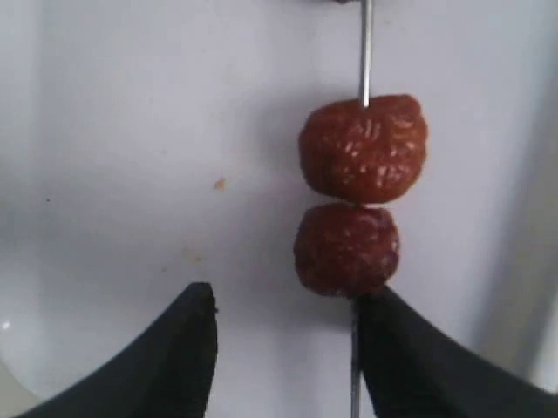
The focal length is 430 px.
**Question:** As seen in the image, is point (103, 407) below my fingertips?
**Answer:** Yes.

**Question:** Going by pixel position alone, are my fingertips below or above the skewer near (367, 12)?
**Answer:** Below.

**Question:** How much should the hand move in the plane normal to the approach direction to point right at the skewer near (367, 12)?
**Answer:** Right 2.1 cm, then up 7.8 cm.

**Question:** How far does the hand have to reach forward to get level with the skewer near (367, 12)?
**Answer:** ~1.5 cm.

